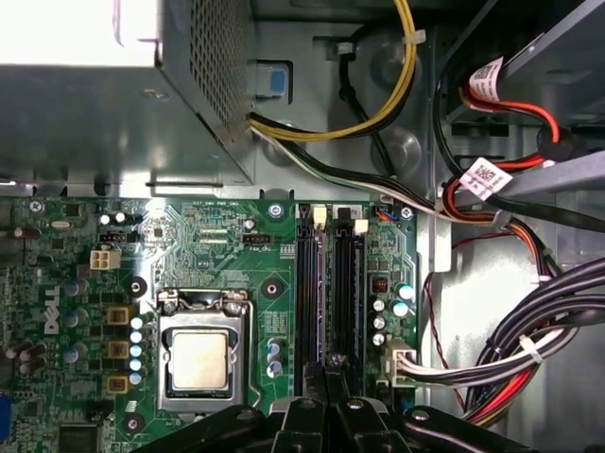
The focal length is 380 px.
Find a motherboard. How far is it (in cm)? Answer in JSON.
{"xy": [154, 313], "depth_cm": 20.5}
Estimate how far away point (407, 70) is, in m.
0.15
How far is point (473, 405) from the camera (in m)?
0.16
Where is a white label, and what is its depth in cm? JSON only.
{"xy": [484, 178], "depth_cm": 13.7}
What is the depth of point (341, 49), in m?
0.22
